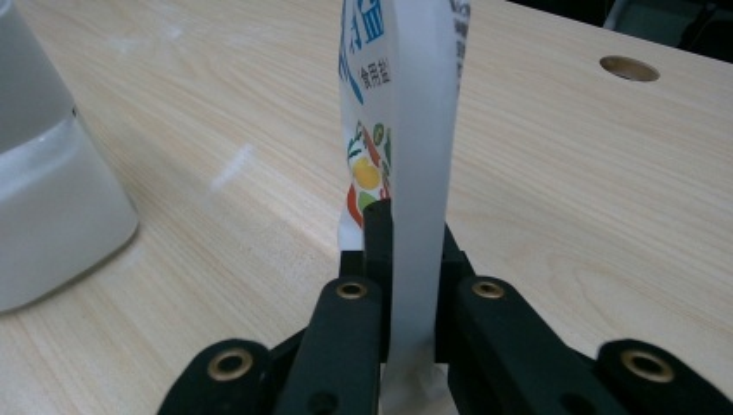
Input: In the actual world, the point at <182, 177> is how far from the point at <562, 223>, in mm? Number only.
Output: 211
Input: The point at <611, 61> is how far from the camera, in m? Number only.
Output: 0.346
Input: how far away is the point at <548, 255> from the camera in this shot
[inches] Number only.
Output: 7.3
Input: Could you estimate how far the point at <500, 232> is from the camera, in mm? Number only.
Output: 194
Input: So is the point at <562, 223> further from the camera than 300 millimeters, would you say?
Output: no
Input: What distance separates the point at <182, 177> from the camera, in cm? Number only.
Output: 21.1
